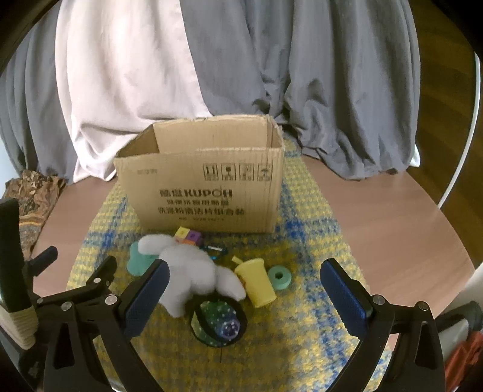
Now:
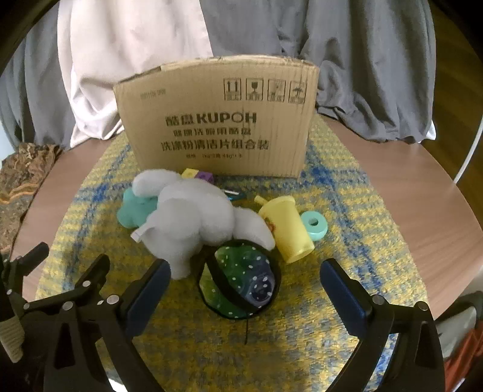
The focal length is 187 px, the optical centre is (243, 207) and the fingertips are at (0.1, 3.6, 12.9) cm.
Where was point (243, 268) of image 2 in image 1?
[218, 317]
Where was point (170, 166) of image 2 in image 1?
[166, 224]
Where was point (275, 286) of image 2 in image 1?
[241, 327]
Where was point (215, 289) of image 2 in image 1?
[200, 327]
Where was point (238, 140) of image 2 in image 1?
[219, 209]
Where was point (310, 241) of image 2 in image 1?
[273, 293]
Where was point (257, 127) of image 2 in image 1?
[234, 199]
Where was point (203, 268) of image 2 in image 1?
[193, 313]
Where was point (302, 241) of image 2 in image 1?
[266, 293]
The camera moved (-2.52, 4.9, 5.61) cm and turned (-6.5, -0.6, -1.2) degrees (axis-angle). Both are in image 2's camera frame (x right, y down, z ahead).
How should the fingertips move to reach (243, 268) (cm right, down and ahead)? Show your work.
Same point in image 1: (218, 317)
Lens distortion: too large to triangulate
Estimated depth ≈ 11.3 cm
Right of the camera ≈ 0.0 cm
Down from the camera ≈ 3.9 cm
Offset = (right, down, depth) - fingertips = (0.0, 3.9, 11.3) - (0.1, 3.6, 12.9) = (-0.1, 0.3, -1.6) cm
Between the fingers? yes
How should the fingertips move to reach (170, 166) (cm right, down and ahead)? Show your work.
Same point in image 1: (166, 224)
Lens distortion: too large to triangulate
Estimated depth ≈ 24.0 cm
Right of the camera ≈ -10.1 cm
Down from the camera ≈ -5.6 cm
Offset = (right, down, depth) - fingertips = (-10.1, -5.6, 24.0) - (0.1, 3.6, 12.9) = (-10.2, -9.2, 11.1) cm
Between the fingers? no
